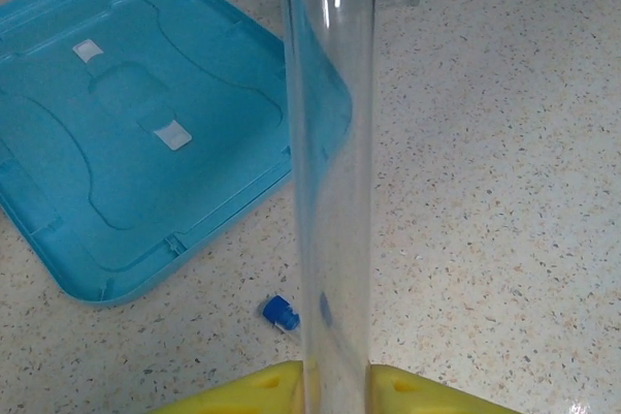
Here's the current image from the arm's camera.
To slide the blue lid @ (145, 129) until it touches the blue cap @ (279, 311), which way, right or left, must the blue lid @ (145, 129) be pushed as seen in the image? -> right
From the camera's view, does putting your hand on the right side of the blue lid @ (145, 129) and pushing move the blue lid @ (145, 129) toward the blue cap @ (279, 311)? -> no
